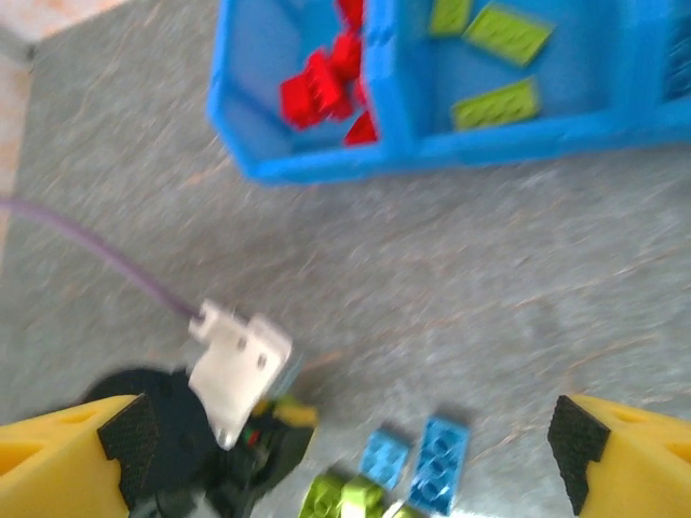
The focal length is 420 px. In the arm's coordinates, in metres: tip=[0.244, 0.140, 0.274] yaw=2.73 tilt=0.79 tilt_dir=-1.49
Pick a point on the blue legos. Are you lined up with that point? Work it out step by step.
Blue legos: at (441, 464)
Going straight down, the gripper lands at: (496, 368)
Offset right in the image ≈ -0.042 m
Offset up in the image ≈ -0.069 m
Image right, in the arm's axes = (cos(yaw), sin(yaw)) = (cos(2.73), sin(2.73)) = (-0.916, 0.400)
Image up, in the arm's axes = (-sin(yaw), cos(yaw)) = (-0.400, -0.916)
Move = offset right × image right + offset up × image up = -0.042 × (-0.916, 0.400) + (-0.069) × (-0.400, -0.916) = (0.066, 0.046) m
New position = tip + move = (0.244, 0.140) + (0.066, 0.046) = (0.310, 0.186) m
Length of the move = √(0.066² + 0.046²) = 0.080 m
Lined up (within 0.02 m)? 0.080 ≥ 0.02, so no
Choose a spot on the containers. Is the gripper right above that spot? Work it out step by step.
Containers: at (324, 162)
Going straight down, the gripper lands at: (496, 368)
Offset right in the image ≈ -0.119 m
Offset up in the image ≈ 0.171 m
Image right, in the arm's axes = (cos(yaw), sin(yaw)) = (cos(2.73), sin(2.73)) = (-0.916, 0.400)
Image up, in the arm's axes = (-sin(yaw), cos(yaw)) = (-0.400, -0.916)
Move = offset right × image right + offset up × image up = -0.119 × (-0.916, 0.400) + 0.171 × (-0.400, -0.916) = (0.041, -0.204) m
New position = tip + move = (0.244, 0.140) + (0.041, -0.204) = (0.285, -0.064) m
Length of the move = √(0.041² + (-0.204)²) = 0.208 m
Lined up (within 0.02 m)? 0.208 ≥ 0.02, so no
